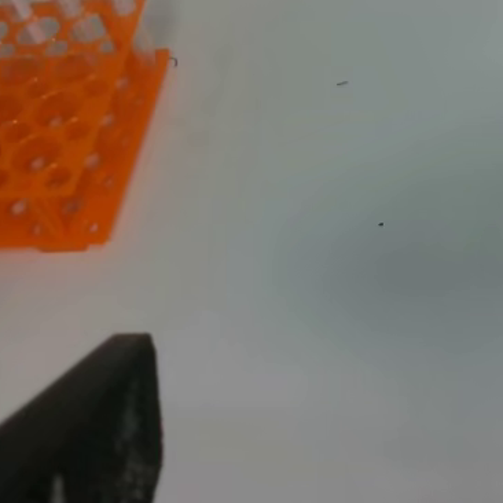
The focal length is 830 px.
tool tip to the rack at (19, 147) along axis: 34.3 cm
sideways offset of the rack at (19, 147) from fingertips: 20.2 cm to the left
